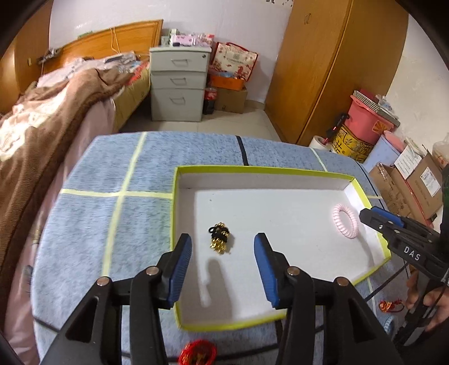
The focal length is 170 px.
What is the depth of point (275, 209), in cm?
19.7
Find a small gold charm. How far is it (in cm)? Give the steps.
Position in the image: (220, 232)
Opposite edges: (217, 223), (221, 254)
Size in pixels = sqrt((221 - 217)**2 + (254 - 223)**2) = 31 px
Real size ~ 3.0 cm
Distance from the camera = focal length * real size / size in pixels = 170 * 3.0 / 31 = 16.5 cm
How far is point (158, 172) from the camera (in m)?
0.204
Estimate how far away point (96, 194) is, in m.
0.167
